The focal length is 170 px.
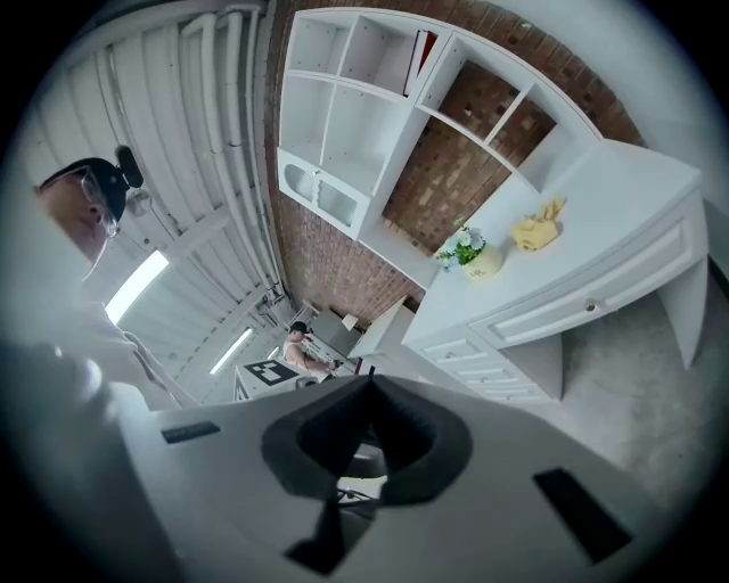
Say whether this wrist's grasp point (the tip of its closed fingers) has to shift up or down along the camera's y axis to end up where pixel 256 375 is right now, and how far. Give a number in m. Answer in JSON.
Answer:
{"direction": "down", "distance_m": 0.043}

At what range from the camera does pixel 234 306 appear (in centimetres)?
296.3

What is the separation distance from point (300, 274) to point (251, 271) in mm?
1035

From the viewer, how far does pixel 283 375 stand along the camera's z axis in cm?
18.2

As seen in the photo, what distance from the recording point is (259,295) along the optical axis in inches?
129.16

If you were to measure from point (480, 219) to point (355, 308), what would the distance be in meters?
2.01

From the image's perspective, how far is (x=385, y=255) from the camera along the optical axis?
99.3 cm

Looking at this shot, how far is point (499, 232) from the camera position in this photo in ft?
1.75

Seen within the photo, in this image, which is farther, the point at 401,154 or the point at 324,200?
the point at 324,200

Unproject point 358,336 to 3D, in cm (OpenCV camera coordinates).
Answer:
(-17.3, 77.6, 282.7)

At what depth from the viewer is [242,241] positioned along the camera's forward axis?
2217mm

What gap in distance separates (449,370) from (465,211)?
84.0 centimetres

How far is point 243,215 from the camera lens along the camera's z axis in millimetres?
1698

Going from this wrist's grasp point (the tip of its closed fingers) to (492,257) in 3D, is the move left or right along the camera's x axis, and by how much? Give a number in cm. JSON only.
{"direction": "right", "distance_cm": 36.6}

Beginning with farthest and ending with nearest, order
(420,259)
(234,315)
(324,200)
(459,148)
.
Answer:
(234,315), (420,259), (324,200), (459,148)

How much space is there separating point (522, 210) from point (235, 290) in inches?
149.77

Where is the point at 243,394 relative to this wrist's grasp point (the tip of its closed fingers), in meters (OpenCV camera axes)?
(-0.122, 0.055, 0.032)

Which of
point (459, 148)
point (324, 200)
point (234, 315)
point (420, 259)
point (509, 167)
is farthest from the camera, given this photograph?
point (234, 315)

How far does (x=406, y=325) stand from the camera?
146.2cm

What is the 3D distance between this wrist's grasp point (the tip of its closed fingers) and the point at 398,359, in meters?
1.30

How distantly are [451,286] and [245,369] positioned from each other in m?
0.73

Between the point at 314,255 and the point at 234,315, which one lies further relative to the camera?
the point at 234,315

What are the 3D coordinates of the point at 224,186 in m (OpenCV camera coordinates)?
(-1.251, -0.909, 1.107)

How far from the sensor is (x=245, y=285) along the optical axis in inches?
115.75

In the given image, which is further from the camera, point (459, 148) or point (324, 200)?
point (324, 200)

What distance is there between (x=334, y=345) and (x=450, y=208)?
248.2cm

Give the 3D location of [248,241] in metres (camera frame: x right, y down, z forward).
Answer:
(-1.465, -0.592, 1.825)
